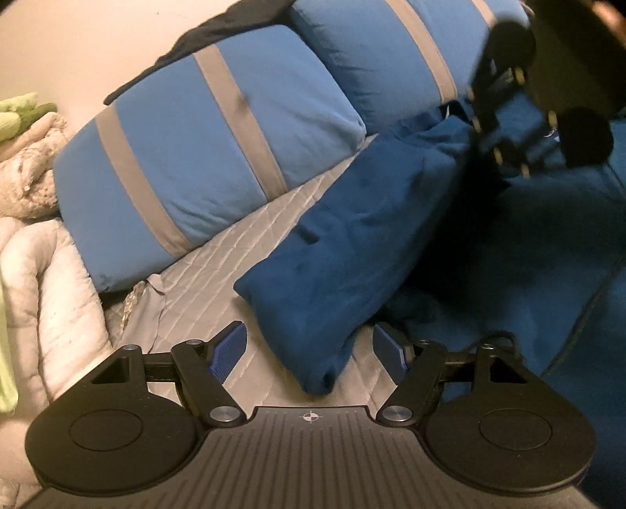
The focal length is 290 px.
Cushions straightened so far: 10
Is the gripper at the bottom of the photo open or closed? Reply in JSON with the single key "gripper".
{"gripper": "open"}
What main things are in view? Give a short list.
Striped cushions, dark blue fabric, quilted cover, cream bedding, black gripper
Say the depth of the surface at (493, 258). Measure in inches. A rough figure will do. Answer in a sentence.
It's 7 inches away.
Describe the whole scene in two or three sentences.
A black gripper with two separated fingers reaches toward a soft surface with a pale quilted cover. Dark blue fabric lies in front of it and across the right side, with light blue cushions with beige stripes behind. Puffy cream bedding is on the left, and a blurry dark device hangs at the upper right.
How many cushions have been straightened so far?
10 cushions
